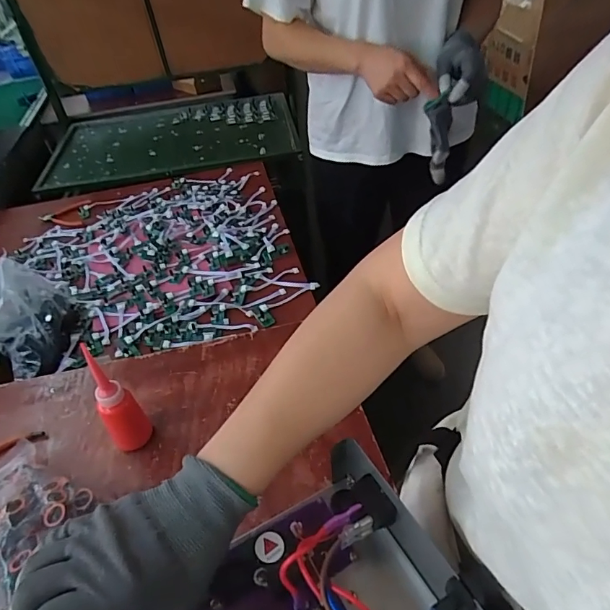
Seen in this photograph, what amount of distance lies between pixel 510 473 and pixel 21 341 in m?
0.780

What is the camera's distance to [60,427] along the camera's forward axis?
0.582m

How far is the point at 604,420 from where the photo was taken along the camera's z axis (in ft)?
0.585

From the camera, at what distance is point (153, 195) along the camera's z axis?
121.9 cm

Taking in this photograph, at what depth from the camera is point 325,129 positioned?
1067 mm

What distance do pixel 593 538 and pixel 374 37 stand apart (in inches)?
35.71

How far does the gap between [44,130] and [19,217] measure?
0.705 m

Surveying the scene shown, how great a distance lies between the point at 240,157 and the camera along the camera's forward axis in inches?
56.66

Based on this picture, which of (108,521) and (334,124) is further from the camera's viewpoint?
(334,124)

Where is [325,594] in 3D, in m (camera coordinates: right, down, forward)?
(0.012, 0.177, 0.268)

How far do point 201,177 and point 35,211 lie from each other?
473 mm

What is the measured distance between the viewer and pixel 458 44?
82.8 cm

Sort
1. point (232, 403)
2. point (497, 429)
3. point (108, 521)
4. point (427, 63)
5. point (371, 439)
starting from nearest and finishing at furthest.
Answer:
point (497, 429) → point (108, 521) → point (371, 439) → point (232, 403) → point (427, 63)

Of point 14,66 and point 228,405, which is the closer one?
point 228,405

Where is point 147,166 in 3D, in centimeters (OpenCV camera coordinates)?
(-49.8, -43.4, 140.2)

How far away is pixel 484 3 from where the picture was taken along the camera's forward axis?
3.103 feet

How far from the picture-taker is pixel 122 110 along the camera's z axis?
1789mm

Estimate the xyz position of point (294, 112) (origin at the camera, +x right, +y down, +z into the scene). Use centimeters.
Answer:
(-4.3, -71.5, 170.5)

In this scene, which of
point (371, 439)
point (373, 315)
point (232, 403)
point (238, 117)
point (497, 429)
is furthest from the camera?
point (238, 117)

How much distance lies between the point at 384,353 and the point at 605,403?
0.544 feet

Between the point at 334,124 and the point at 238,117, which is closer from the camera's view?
the point at 334,124

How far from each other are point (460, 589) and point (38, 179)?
1545mm

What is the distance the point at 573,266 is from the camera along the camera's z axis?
20.1cm
